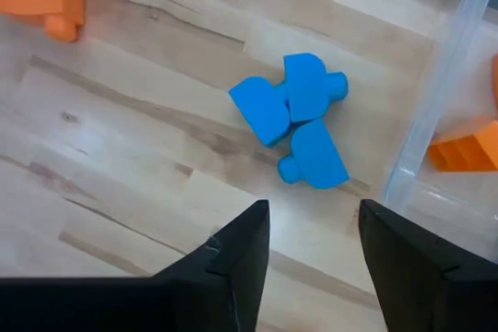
<question>If pixel rows were numbered from the bottom of the photo upward, which of the orange block at column 59, row 21 or the small blue plastic block at column 314, row 162 would sit on a higher-numbered row?</question>
<answer>the orange block</answer>
<question>Would sliding the small blue plastic block at column 314, row 162 rightward in the image start closing the horizontal gap to the orange block at column 59, row 21?</question>
<answer>no</answer>
<question>In a top-to-bottom list of what's in the photo, would the orange block at column 59, row 21 be placed ahead of the small blue plastic block at column 314, row 162?</question>
<answer>yes</answer>
<question>Working leftmost-first in the camera view, which should be grasped before the other, the orange block at column 59, row 21 or the small blue plastic block at column 314, row 162?</question>
<answer>the orange block</answer>
